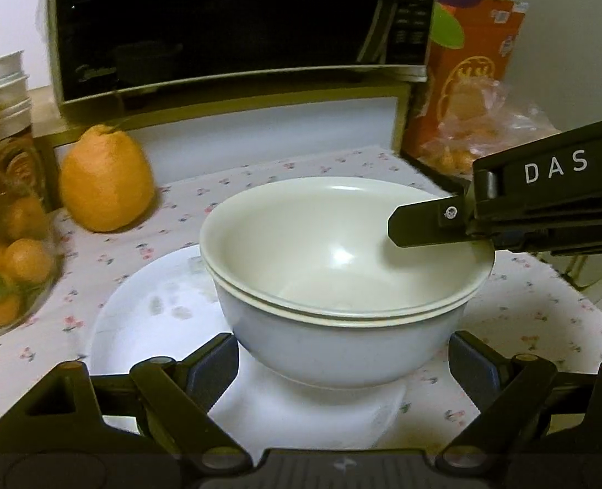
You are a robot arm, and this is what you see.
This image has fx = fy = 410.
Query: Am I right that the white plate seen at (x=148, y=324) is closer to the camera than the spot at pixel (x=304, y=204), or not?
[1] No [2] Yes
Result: 1
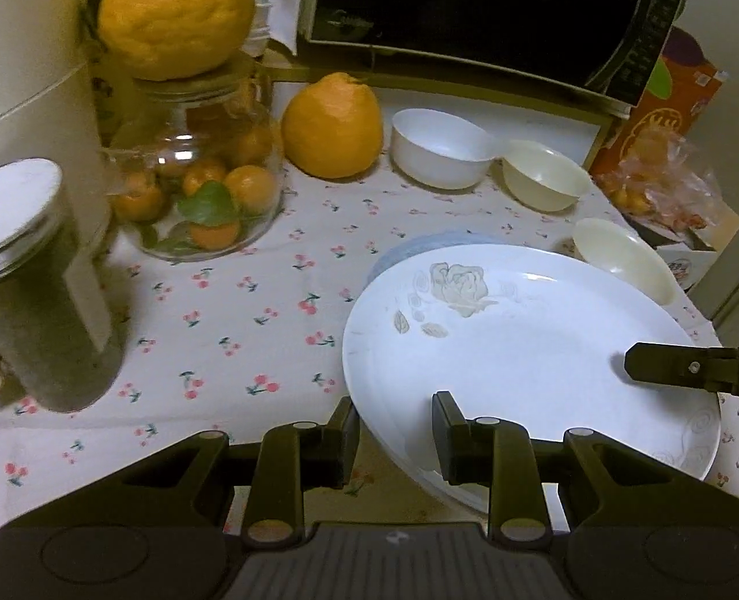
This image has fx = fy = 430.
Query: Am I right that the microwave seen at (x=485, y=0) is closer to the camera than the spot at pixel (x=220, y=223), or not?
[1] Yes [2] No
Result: 2
